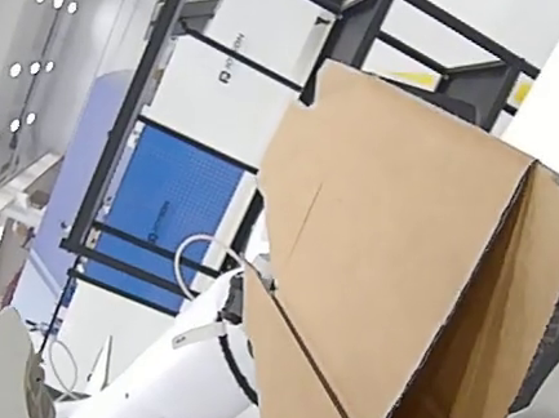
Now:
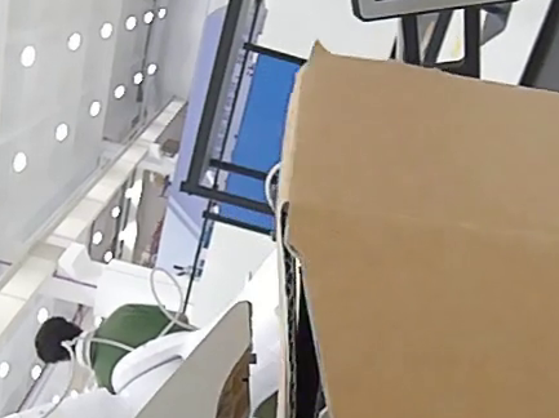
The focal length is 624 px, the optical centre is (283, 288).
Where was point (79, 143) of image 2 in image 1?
out of view
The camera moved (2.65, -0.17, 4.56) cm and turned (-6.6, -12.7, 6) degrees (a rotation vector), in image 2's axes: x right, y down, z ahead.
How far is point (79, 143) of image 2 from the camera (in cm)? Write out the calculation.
Same point in image 1: out of view, so can't triangulate
Estimated depth ≈ 596.7 cm
